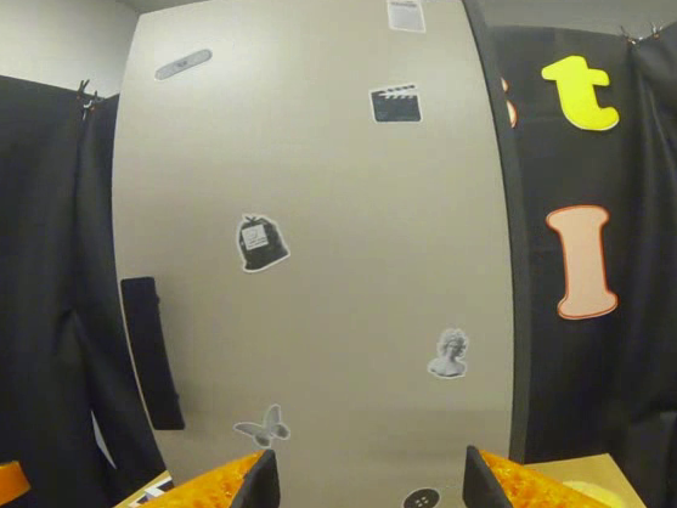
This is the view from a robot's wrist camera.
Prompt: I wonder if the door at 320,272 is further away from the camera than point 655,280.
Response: No.

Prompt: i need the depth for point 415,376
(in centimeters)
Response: 32.4 centimeters.

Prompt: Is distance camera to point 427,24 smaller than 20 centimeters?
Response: No.

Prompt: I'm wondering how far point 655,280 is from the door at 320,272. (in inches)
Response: 34.8 inches.

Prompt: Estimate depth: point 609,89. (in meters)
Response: 0.780 meters.

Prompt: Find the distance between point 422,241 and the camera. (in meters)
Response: 0.326 meters.

